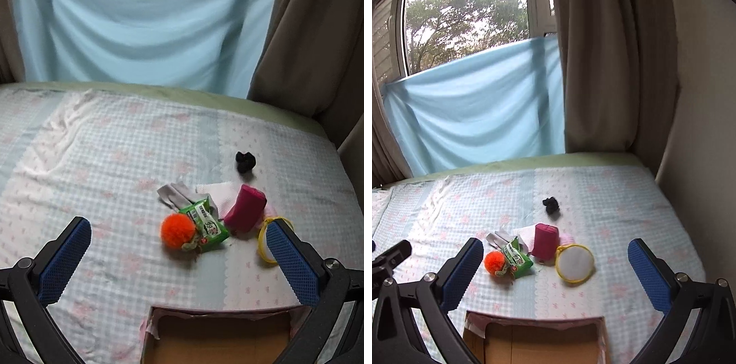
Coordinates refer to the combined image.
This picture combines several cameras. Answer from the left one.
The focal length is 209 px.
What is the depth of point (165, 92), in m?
0.760
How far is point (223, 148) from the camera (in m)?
0.619
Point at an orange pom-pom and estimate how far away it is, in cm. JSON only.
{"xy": [178, 231], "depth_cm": 39.2}
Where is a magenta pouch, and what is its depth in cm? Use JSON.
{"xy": [246, 212], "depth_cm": 43.5}
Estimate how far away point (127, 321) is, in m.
0.304
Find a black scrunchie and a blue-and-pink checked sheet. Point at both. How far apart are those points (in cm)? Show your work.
Black scrunchie: pixel (245, 162), depth ~ 54.8 cm
Blue-and-pink checked sheet: pixel (78, 163), depth ~ 51.8 cm
Offset across the image ~ 45.0 cm
Depth offset = 54.8 - 51.8 = 3.0 cm
Total distance = sqrt(offset across the image**2 + depth offset**2) = sqrt(45.0**2 + 3.0**2) = 45.1 cm
